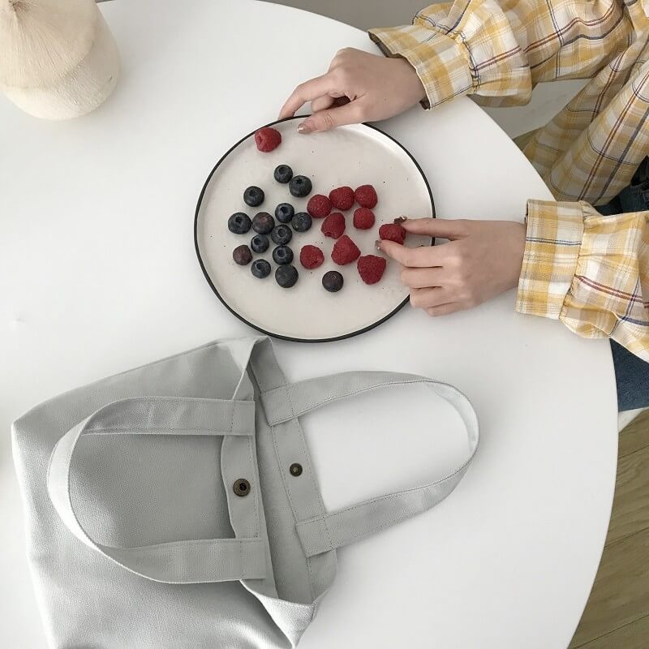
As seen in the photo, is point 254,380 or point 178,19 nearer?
point 254,380

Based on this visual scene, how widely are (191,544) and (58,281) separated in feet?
1.11

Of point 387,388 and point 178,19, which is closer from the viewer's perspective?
point 387,388

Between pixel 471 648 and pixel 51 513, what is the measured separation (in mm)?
430

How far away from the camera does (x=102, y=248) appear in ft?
2.39

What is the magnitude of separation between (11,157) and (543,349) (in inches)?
26.2

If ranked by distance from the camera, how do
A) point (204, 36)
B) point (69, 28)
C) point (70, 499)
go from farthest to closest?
point (204, 36), point (69, 28), point (70, 499)

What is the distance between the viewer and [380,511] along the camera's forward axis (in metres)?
0.64

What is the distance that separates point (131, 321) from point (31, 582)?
282 millimetres

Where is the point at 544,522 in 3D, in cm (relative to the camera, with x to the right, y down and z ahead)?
(23, 20, 65)

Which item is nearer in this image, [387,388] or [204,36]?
[387,388]

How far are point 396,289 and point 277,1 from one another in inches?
30.1

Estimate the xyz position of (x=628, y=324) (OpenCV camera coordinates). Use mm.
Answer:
(338, 0, 702)

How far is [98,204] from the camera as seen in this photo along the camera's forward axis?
0.75 meters

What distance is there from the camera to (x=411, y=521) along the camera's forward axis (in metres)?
0.65

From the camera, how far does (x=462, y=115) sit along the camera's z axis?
0.78m

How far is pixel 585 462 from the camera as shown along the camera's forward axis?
66 centimetres

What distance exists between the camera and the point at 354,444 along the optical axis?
67cm

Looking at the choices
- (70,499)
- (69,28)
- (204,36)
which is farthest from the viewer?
(204,36)

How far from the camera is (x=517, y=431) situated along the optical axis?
67 centimetres

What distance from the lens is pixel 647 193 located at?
3.08ft

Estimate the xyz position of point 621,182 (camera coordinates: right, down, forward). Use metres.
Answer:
(0.44, -0.21, 0.95)

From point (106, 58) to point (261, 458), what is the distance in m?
0.49
